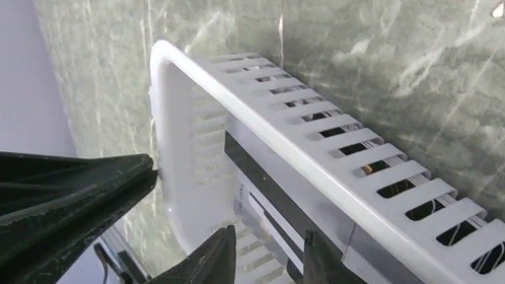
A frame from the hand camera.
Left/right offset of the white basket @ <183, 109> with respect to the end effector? 38 millimeters to the left, approximately.
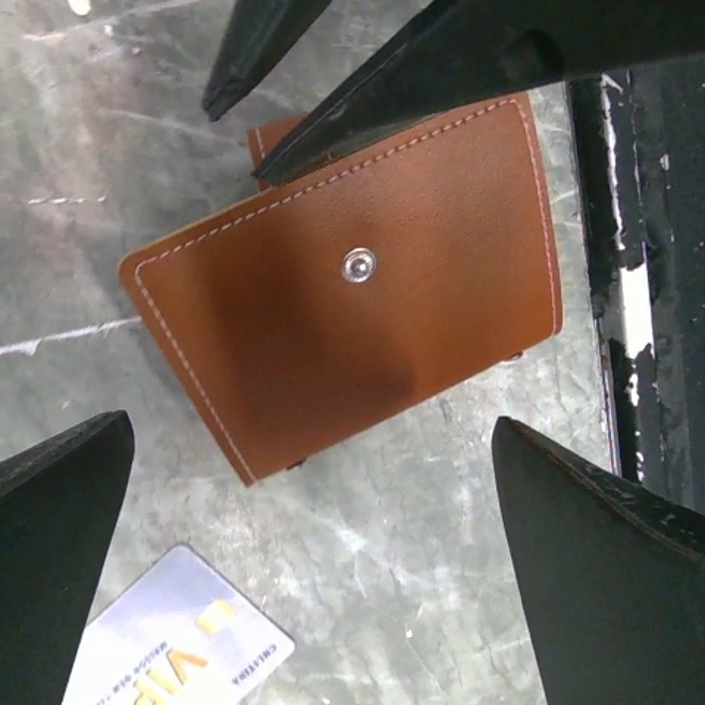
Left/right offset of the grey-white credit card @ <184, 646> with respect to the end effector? 42 millimeters to the left, approximately.
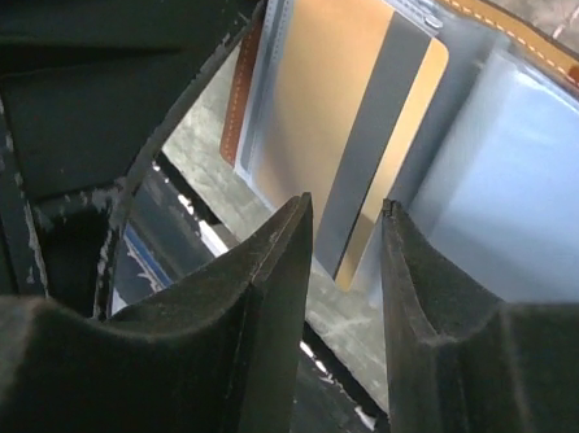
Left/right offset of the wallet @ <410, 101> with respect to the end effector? 17 millimeters to the right, approximately.
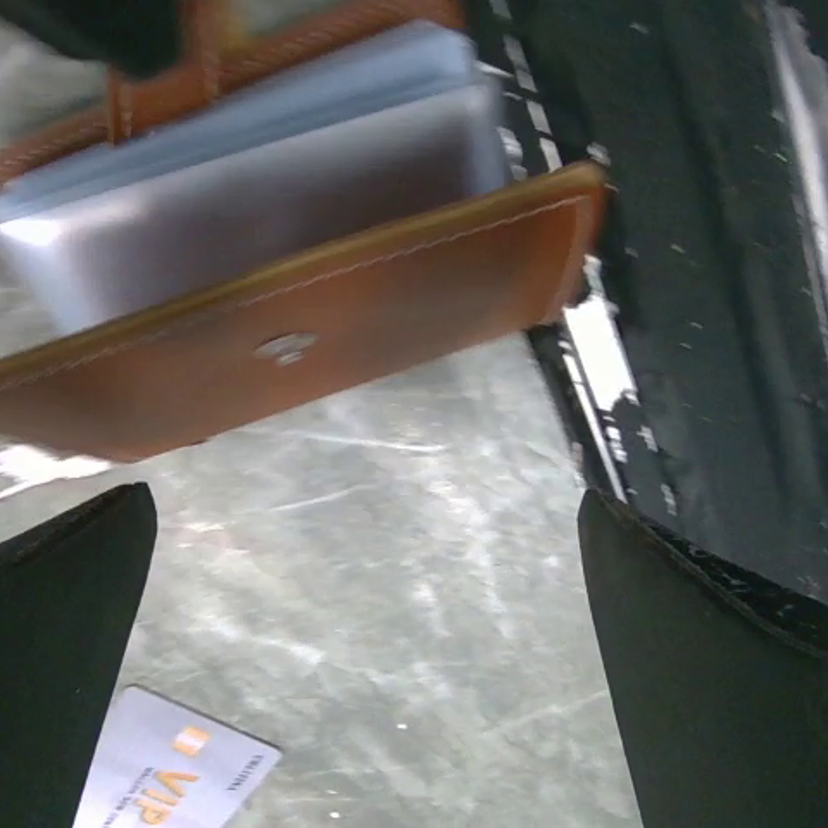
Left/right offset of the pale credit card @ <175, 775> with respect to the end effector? 64 millimeters to the left, approximately.
